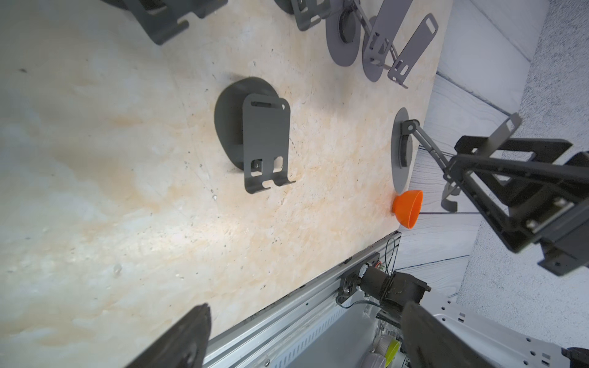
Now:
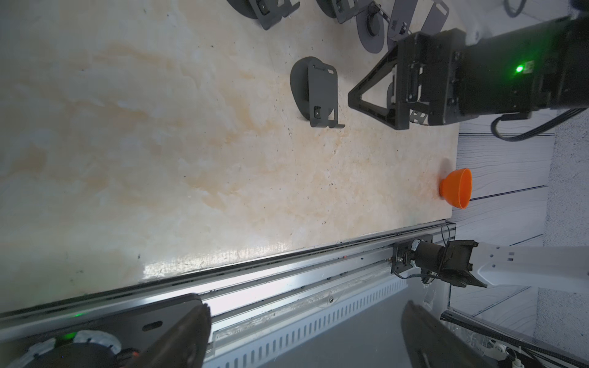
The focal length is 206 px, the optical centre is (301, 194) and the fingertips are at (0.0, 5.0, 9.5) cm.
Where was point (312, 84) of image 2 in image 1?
[249, 128]
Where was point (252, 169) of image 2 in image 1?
[145, 263]
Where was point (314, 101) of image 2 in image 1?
[252, 152]
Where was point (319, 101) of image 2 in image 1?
[260, 152]
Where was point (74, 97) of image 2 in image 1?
out of view
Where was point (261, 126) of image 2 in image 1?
[159, 198]
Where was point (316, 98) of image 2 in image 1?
[255, 148]
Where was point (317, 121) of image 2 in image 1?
[255, 179]
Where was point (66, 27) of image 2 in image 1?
out of view
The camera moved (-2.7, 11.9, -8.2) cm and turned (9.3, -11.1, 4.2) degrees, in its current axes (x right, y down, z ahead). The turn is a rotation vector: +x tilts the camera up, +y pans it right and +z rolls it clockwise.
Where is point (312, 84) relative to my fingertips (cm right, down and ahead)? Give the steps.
Same point in image 1: (249, 128)
Lens distortion: small
Corrected for the turn = (249, 128) rotated by (-9.3, 11.1, -4.2) degrees = (288, 167)
Parallax in y = 167 - 84 = 83 px
Pixels from centre = 167 - 194 = -27 px
Depth = (focal length * move down - pixels from centre * move ahead) / parallax = (206 * 11.9 - (-27) * (-8.2)) / 83 = (2451.4 - 221.4) / 83 = 2230 / 83 = 26.9 cm
Right of the camera ≈ 1.5 cm
Down from the camera ≈ -13.5 cm
Offset = (right, down, depth) - fingertips = (1.5, -13.5, 26.9) - (0.0, 5.0, 9.5) = (1.5, -18.5, 17.4) cm
If I closed now, would that point be between the fingertips? no
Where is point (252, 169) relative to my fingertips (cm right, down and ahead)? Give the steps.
Same point in image 1: (145, 263)
Lens distortion: small
Corrected for the turn = (145, 263) rotated by (-9.3, 11.1, -4.2) degrees = (198, 302)
Parallax in y = 302 - 169 = 133 px
Pixels from centre = 302 - 194 = 108 px
Depth = (focal length * move down - pixels from centre * move ahead) / parallax = (206 * 11.9 - 108 * (-8.2)) / 133 = (2451.4 - (-885.6)) / 133 = 3337 / 133 = 25.1 cm
Right of the camera ≈ -5.9 cm
Down from the camera ≈ -2.9 cm
Offset = (right, down, depth) - fingertips = (-5.9, -2.9, 25.1) - (0.0, 5.0, 9.5) = (-5.9, -7.9, 15.6) cm
If I closed now, would that point be between the fingertips? no
